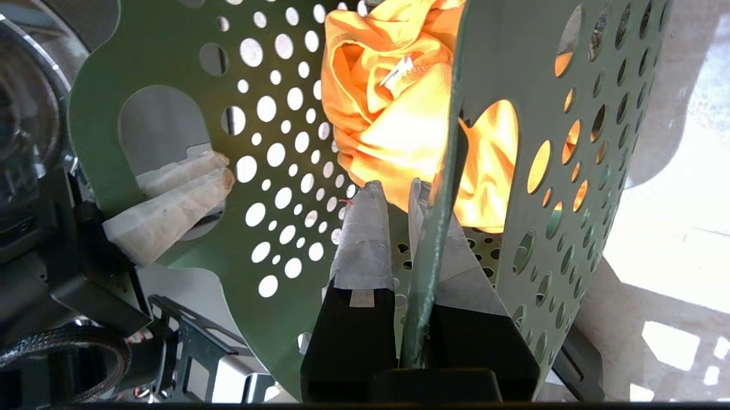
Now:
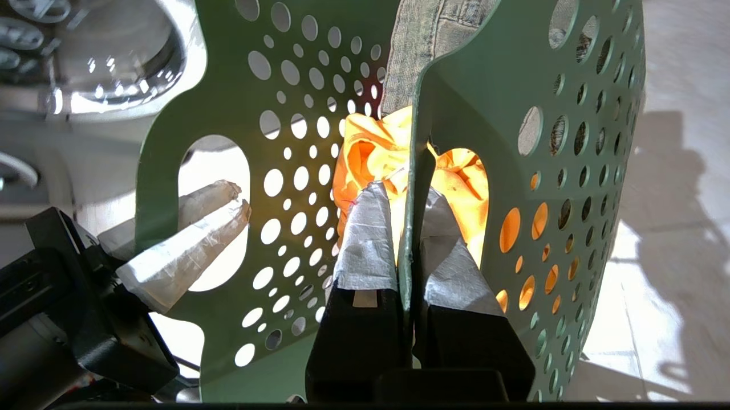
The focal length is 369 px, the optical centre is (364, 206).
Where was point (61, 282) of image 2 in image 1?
moved
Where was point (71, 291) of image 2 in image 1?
moved
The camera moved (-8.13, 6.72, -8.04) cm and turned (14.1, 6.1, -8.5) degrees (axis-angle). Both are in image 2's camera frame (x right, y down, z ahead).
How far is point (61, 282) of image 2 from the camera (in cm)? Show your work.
Match in image 1: it moved, so can't triangulate
Estimated depth ≈ 16.0 cm
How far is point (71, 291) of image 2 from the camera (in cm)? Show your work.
Match in image 1: it moved, so can't triangulate
Estimated depth ≈ 16.0 cm
